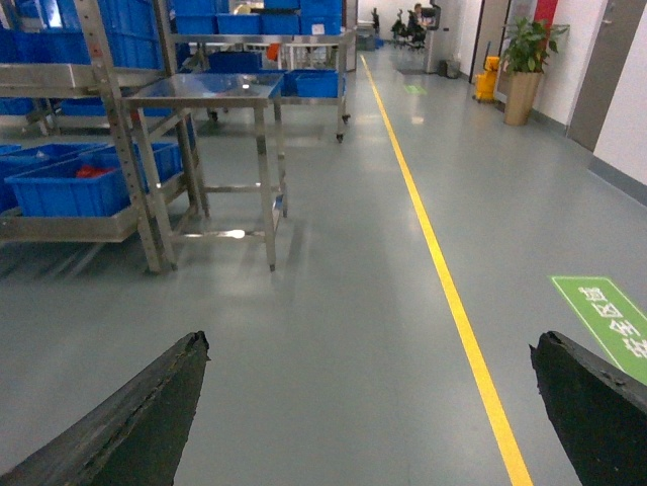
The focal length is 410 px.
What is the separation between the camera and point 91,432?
0.218 ft

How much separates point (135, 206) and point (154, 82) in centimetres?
58.3

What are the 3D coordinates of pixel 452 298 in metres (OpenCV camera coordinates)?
(0.518, 0.199, 1.734)

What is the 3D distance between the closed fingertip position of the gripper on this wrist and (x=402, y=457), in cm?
116.9

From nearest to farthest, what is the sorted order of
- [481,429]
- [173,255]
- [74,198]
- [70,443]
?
[70,443], [481,429], [74,198], [173,255]

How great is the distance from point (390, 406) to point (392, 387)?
0.258 ft

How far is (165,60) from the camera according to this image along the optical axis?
77.50 inches

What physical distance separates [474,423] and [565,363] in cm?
127.7

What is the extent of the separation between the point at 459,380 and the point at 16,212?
5.965 feet

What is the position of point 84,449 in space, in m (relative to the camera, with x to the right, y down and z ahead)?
(-0.039, 0.031, 0.063)

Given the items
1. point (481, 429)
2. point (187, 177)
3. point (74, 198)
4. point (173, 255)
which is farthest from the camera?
point (187, 177)

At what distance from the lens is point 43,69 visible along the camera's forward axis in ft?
4.221

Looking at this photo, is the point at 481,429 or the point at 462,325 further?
the point at 462,325

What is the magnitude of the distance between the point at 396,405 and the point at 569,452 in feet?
4.143

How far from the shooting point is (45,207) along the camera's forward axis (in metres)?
1.572

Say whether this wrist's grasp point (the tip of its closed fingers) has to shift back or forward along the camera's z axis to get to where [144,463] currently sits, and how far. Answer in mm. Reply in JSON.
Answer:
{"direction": "back", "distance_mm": 28}

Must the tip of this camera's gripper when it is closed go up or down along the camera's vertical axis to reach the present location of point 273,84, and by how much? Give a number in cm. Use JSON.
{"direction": "up", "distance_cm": 74.3}

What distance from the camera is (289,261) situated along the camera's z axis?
6.499 ft

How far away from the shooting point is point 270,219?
176.7 centimetres

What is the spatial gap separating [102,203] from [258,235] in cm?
62.3

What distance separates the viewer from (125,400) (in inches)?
2.90

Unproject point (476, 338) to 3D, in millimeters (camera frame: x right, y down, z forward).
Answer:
(546, 327, 1522)

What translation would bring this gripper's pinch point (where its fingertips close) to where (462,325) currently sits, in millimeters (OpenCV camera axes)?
(504, 265, 1483)

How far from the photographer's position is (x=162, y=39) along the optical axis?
6.309ft

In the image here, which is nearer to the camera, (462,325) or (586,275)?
(462,325)

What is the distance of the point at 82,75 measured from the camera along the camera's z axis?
1.351 m

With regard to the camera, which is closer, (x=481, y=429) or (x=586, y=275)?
(x=481, y=429)
